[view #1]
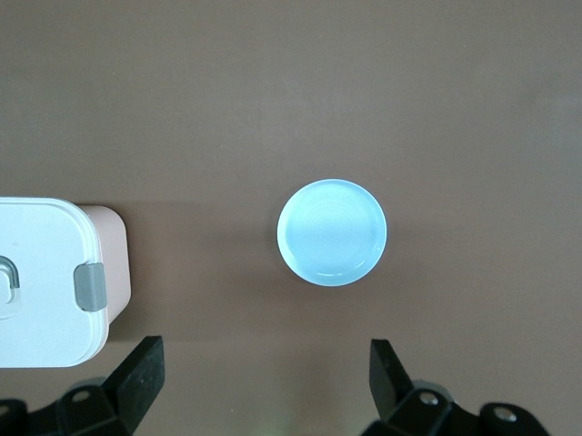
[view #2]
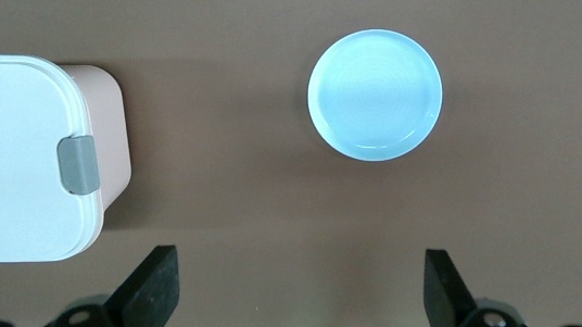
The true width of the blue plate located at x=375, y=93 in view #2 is 7 inches.
